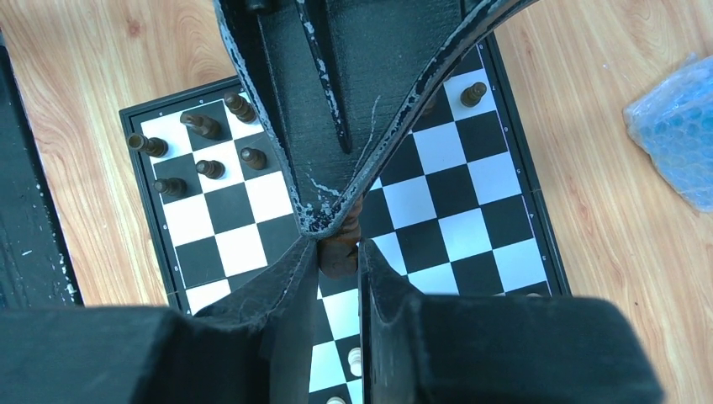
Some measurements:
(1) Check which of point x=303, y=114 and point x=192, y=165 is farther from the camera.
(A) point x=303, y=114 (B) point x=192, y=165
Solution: (B) point x=192, y=165
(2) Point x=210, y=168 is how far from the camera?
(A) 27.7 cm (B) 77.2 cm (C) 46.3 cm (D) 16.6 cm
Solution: (A) 27.7 cm
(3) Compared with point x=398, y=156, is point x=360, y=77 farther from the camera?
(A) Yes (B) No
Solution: (B) No
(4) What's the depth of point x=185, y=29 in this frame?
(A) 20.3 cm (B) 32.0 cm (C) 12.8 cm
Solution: (B) 32.0 cm
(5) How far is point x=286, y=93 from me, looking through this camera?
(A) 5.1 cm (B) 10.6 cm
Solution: (B) 10.6 cm
